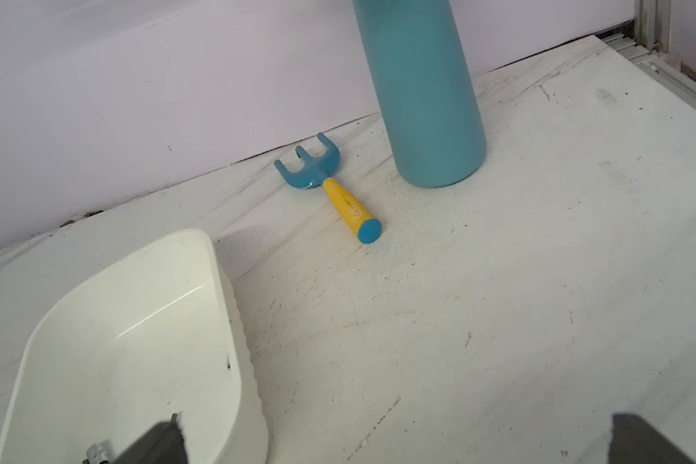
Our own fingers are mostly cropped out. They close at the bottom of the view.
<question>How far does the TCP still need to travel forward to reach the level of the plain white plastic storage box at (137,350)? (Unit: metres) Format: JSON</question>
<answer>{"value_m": 0.239}</answer>
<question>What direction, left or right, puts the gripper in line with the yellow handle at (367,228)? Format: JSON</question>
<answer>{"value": "left"}</answer>
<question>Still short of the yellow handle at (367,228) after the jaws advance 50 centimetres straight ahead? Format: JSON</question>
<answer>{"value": false}</answer>
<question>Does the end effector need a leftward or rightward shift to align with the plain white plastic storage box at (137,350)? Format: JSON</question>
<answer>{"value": "left"}</answer>
